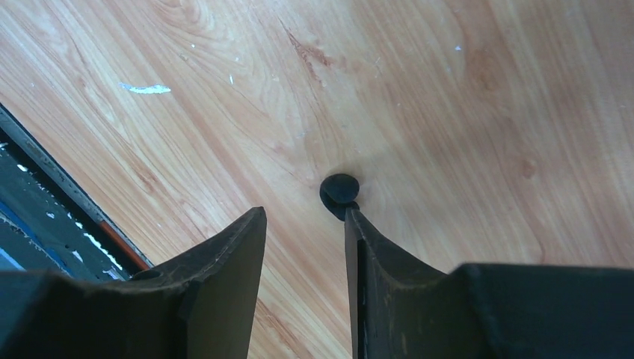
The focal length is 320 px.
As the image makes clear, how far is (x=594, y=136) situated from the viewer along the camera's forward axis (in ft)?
0.432

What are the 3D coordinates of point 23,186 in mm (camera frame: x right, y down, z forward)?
(-236, 7, 258)

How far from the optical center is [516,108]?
0.135 meters

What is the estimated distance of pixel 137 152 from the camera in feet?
0.674

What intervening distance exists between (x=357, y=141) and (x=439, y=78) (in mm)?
47

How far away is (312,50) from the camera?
0.147m

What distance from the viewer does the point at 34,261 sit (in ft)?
0.986

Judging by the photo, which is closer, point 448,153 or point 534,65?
point 534,65

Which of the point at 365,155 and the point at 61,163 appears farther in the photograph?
the point at 61,163

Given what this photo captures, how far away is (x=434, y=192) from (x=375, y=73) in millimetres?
66

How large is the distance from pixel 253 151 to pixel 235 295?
10.0cm

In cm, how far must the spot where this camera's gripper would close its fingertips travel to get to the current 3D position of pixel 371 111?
6.0

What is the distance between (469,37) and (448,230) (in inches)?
3.75

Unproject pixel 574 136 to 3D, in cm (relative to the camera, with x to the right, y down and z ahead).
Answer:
(11.0, -1.7, 13.4)

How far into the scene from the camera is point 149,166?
20.9cm

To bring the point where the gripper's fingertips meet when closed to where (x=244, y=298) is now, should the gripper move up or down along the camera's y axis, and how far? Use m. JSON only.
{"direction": "down", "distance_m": 0.022}

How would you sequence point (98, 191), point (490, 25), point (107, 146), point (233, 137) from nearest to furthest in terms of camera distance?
point (490, 25) → point (233, 137) → point (107, 146) → point (98, 191)

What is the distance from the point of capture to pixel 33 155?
242 millimetres

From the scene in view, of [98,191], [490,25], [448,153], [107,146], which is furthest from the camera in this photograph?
[98,191]

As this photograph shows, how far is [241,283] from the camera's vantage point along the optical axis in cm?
10.0

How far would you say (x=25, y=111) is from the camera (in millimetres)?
217

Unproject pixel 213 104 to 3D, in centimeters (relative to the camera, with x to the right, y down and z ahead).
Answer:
(-5.5, -4.0, 17.4)

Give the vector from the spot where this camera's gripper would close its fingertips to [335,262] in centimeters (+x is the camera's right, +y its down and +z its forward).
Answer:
(2.0, 3.6, 5.4)

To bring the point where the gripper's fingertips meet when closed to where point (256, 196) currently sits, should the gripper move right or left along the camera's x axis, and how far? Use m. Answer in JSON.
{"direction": "left", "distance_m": 0.029}

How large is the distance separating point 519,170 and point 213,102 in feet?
0.511

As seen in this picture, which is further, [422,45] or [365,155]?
[365,155]

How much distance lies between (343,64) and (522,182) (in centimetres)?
9.9
